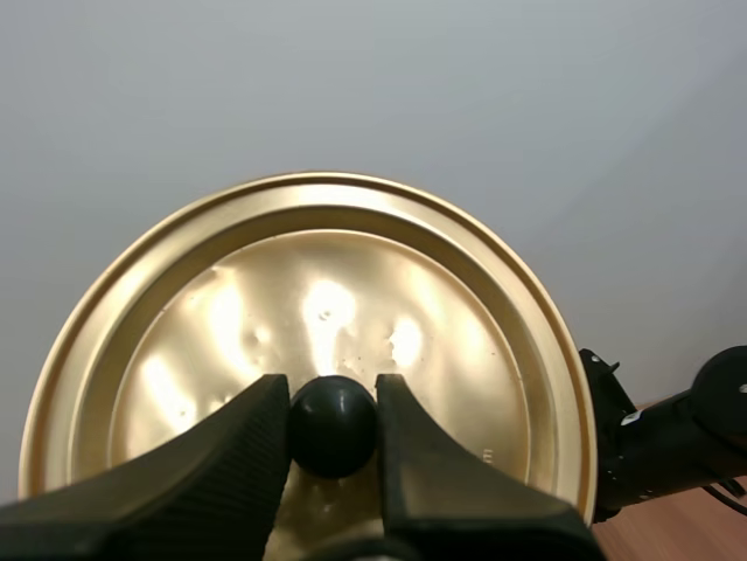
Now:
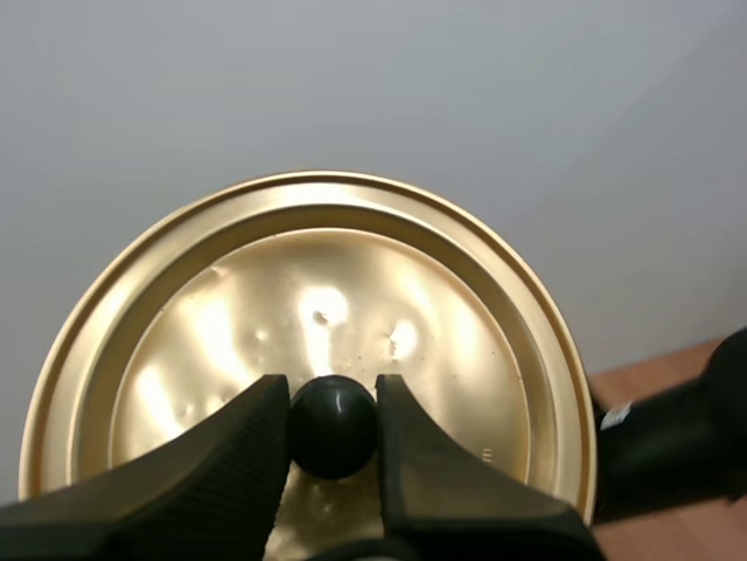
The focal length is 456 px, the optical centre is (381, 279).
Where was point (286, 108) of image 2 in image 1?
[284, 168]
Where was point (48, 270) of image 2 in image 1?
[46, 306]
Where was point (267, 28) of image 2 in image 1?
[272, 99]
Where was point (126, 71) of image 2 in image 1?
[141, 131]
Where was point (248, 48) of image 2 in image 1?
[253, 115]
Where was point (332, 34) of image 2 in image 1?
[329, 107]
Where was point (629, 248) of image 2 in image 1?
[601, 308]
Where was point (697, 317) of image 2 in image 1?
[668, 376]
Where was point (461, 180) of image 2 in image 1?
hidden
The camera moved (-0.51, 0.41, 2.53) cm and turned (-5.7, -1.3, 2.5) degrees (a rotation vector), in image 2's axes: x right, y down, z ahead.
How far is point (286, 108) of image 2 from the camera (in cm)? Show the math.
Same point in image 1: (284, 168)
Lens distortion: small
With the camera's turn undone = (284, 168) rotated by (5.7, 1.3, -2.5) degrees = (286, 124)
Shift in y = 124 - 108 = 16 px
Pixels from centre = 124 - 279 = -155 px
Depth = (focal length · move down - pixels from centre · move ahead) / shift = (456 · 0.41 - (-155) · 2.53) / 16 = (186.96 - (-392.15)) / 16 = 579.11 / 16 = 36.2 cm
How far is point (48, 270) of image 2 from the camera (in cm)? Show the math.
Same point in image 1: (46, 306)
Lens distortion: small
With the camera's turn undone = (46, 306) rotated by (5.7, 1.3, -2.5) degrees = (63, 275)
Shift in x = 63 - 48 = 15 px
Pixels from centre = 63 - 381 = -318 px
Depth = (focal length · move right - pixels from centre · move ahead) / shift = (456 · (-0.51) - (-318) · 2.53) / 15 = (-232.56 - (-804.54)) / 15 = 571.98 / 15 = 38.1 cm
